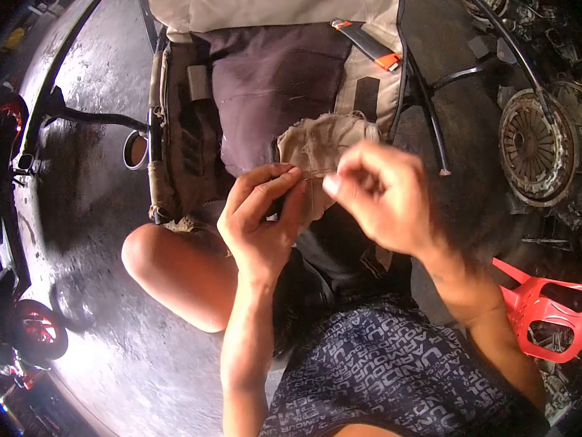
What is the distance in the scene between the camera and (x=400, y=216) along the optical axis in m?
0.17

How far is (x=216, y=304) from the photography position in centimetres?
29.5

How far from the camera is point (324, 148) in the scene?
0.25 metres

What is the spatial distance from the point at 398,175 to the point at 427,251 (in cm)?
8.0

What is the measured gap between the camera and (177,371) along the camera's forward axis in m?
0.83

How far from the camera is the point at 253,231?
0.21m

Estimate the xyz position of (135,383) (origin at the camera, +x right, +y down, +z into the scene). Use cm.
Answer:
(-95.3, 97.6, 82.7)

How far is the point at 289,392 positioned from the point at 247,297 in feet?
0.48

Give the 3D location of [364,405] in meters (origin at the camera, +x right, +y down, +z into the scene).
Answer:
(0.076, 0.196, 0.166)

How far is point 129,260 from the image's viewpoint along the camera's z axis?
25.5 centimetres

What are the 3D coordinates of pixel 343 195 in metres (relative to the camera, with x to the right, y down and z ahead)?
(0.047, -0.020, 0.198)

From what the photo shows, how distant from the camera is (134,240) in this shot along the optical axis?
262 millimetres

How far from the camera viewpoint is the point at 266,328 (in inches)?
11.06

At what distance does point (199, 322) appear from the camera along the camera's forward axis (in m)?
0.30
